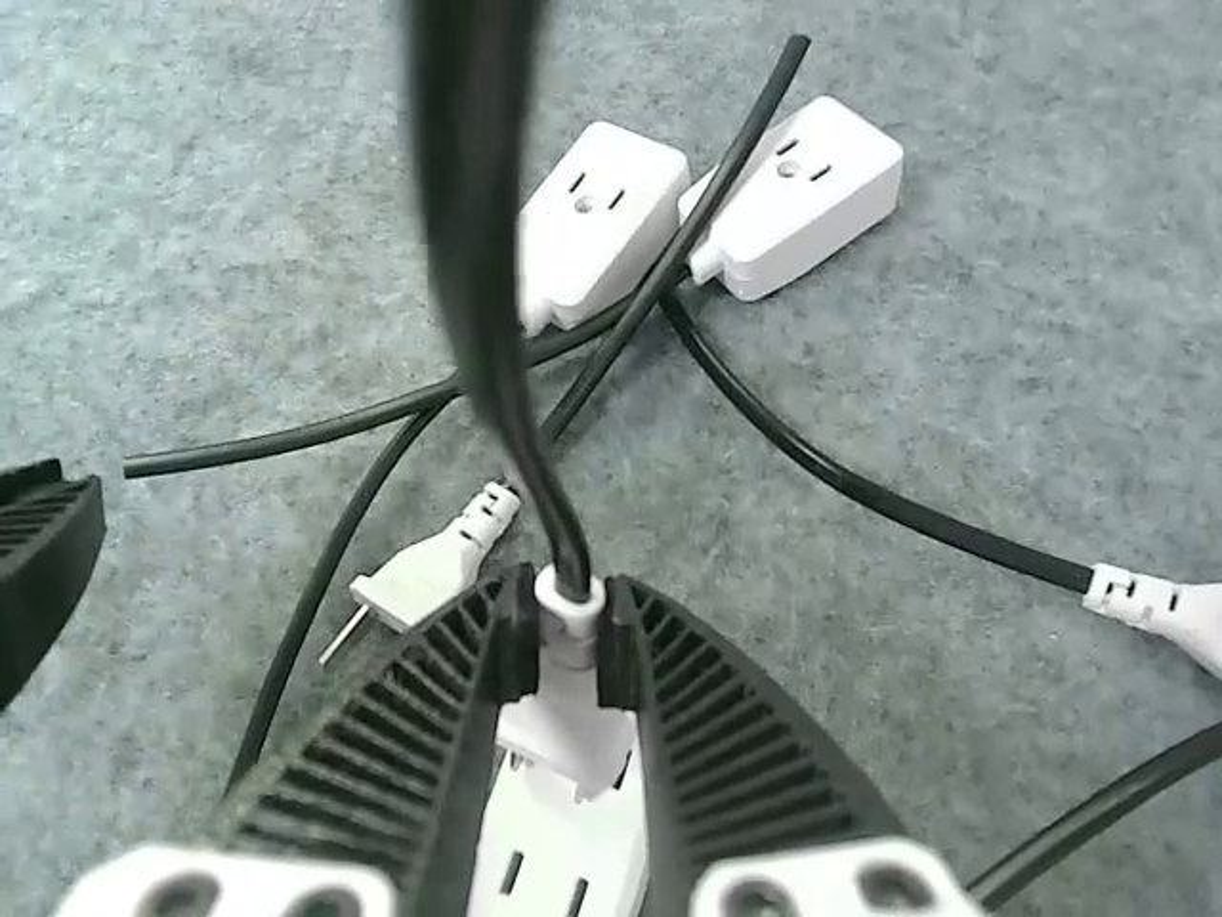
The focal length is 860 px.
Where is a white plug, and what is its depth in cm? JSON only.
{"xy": [821, 176], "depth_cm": 23.3}
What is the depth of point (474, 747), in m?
0.10
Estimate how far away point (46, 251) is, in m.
0.31
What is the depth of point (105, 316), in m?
0.29
